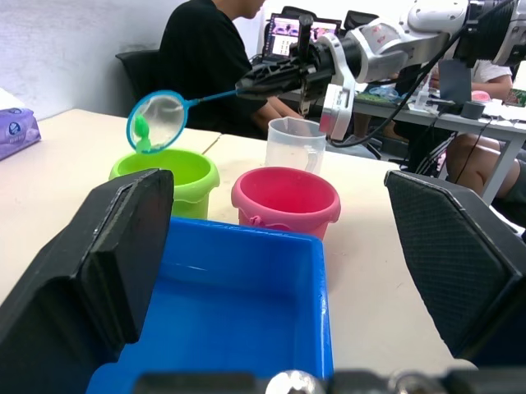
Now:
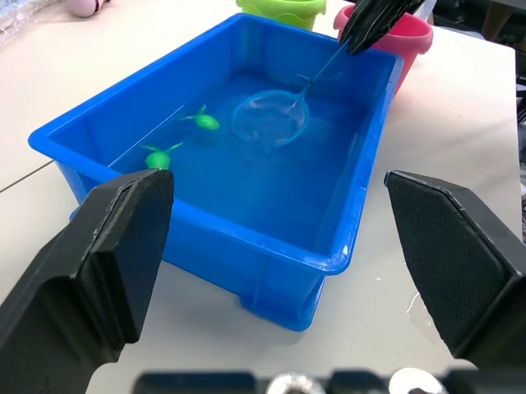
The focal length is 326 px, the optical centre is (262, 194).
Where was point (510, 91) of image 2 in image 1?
hidden
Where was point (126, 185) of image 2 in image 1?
on the gripper
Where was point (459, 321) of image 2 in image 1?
on the gripper
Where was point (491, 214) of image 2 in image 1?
on the gripper
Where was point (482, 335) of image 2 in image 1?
on the gripper
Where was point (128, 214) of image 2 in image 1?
on the gripper
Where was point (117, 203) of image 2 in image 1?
on the gripper
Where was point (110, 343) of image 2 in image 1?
on the gripper
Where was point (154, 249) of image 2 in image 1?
on the gripper
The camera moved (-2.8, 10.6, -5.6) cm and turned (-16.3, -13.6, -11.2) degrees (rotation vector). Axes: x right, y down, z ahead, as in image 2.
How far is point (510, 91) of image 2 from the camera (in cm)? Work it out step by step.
In image 1: hidden, so can't triangulate
Depth by eye ≈ 50.8 cm
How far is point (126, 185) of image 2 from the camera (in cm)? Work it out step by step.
In image 1: it moves with the camera, so can't triangulate
Depth by eye ≈ 7.3 cm
